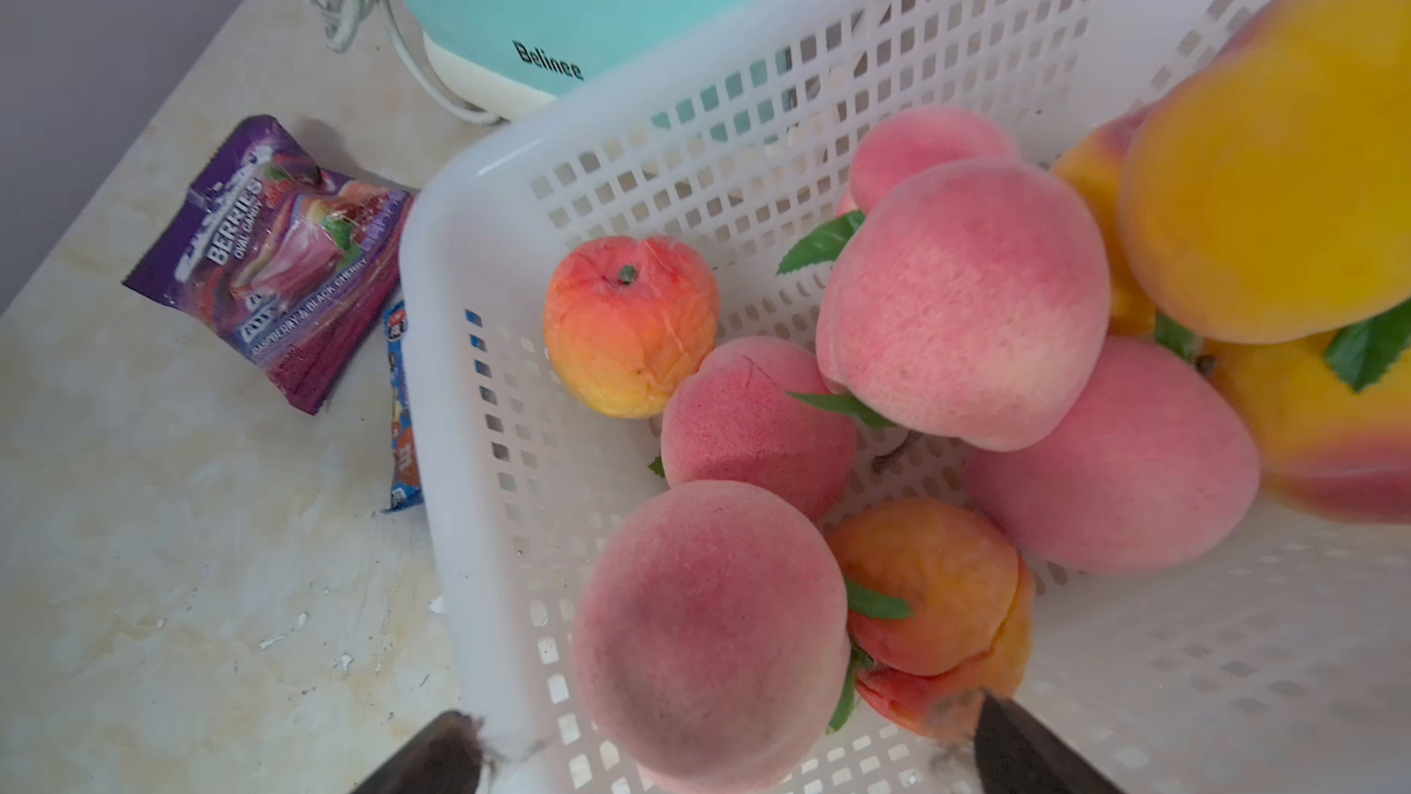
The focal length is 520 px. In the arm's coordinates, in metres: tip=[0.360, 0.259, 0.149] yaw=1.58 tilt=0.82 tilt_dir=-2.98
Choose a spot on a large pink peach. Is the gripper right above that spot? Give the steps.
Large pink peach: at (708, 634)
Spot straight below the gripper: (748, 719)
Error right in the image ≈ -0.008 m
Error up in the image ≈ 0.017 m
Image right, in the arm's axes = (cos(yaw), sin(yaw)) = (cos(1.58), sin(1.58)) = (-0.009, 1.000)
Image up, in the arm's axes = (-sin(yaw), cos(yaw)) = (-1.000, -0.009)
Move = error right * image right + error up * image up = -0.008 * (-0.009, 1.000) + 0.017 * (-1.000, -0.009) = (-0.017, -0.008) m
Goal = tip + move = (0.360, 0.259) + (-0.017, -0.008) = (0.343, 0.251) m
Distance to move = sqrt((-0.017)^2 + (-0.008)^2) = 0.019 m
Lined up (within 0.02 m)? 0.019 < 0.02, so yes
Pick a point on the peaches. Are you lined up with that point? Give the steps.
Peaches: at (966, 303)
Spot straight below the gripper: (748, 719)
Error right in the image ≈ 0.057 m
Error up in the image ≈ 0.088 m
Image right, in the arm's axes = (cos(yaw), sin(yaw)) = (cos(1.58), sin(1.58)) = (-0.009, 1.000)
Image up, in the arm's axes = (-sin(yaw), cos(yaw)) = (-1.000, -0.009)
Move = error right * image right + error up * image up = 0.057 * (-0.009, 1.000) + 0.088 * (-1.000, -0.009) = (-0.089, 0.056) m
Goal = tip + move = (0.360, 0.259) + (-0.089, 0.056) = (0.271, 0.315) m
Distance to move = sqrt((-0.089)^2 + 0.056^2) = 0.105 m
Lined up (within 0.02 m)? 0.105 >= 0.02, so no
